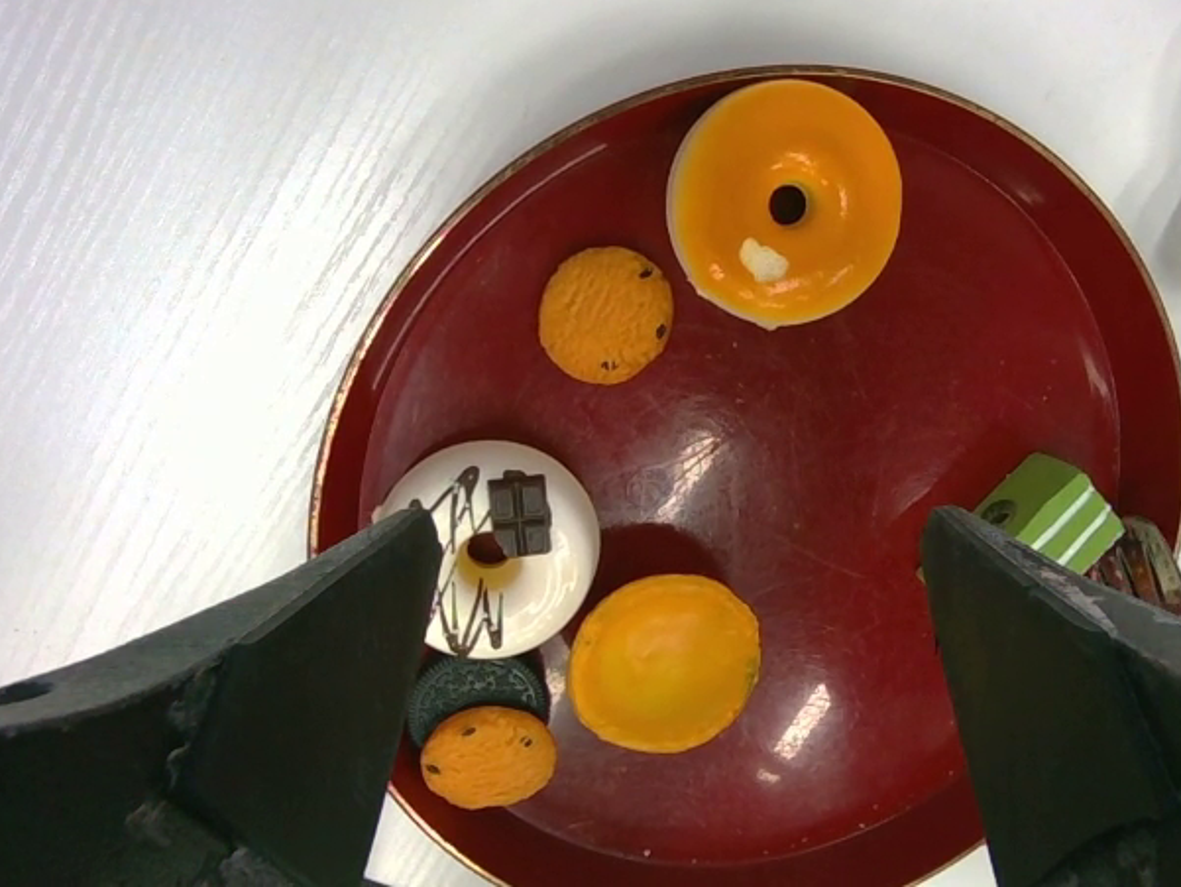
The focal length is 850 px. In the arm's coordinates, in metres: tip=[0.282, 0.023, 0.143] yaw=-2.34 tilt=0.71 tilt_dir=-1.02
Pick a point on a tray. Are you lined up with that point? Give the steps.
Tray: pixel (942, 299)
Where the gripper would land if lowered straight down: (596, 395)
Gap right in the image ≈ 0.121 m
Gap up in the image ≈ 0.028 m
Image right, in the arm's axes = (cos(yaw), sin(yaw)) = (cos(-2.34), sin(-2.34)) = (-0.696, -0.718)
Image up, in the arm's axes = (-sin(yaw), cos(yaw)) = (0.718, -0.696)
Move = gap right × image right + gap up × image up = 0.121 × (-0.696, -0.718) + 0.028 × (0.718, -0.696) = (-0.064, -0.106) m
Target = tip + move = (0.282, 0.023) + (-0.064, -0.106) = (0.218, -0.083) m
Distance to move = √((-0.064)² + (-0.106)²) = 0.124 m
Lined up (within 0.02 m)? 0.124 ≥ 0.02, so no
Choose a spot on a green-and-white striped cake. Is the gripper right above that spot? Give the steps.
Green-and-white striped cake: pixel (1044, 516)
Where the gripper would land if lowered straight down: (596, 395)
Gap right in the image ≈ 0.149 m
Gap up in the image ≈ -0.045 m
Image right, in the arm's axes = (cos(yaw), sin(yaw)) = (cos(-2.34), sin(-2.34)) = (-0.696, -0.718)
Image up, in the arm's axes = (-sin(yaw), cos(yaw)) = (0.718, -0.696)
Move = gap right × image right + gap up × image up = 0.149 × (-0.696, -0.718) + (-0.045) × (0.718, -0.696) = (-0.136, -0.076) m
Target = tip + move = (0.282, 0.023) + (-0.136, -0.076) = (0.146, -0.053) m
Distance to move = √((-0.136)² + (-0.076)²) = 0.156 m
Lined up (within 0.02 m)? 0.156 ≥ 0.02, so no
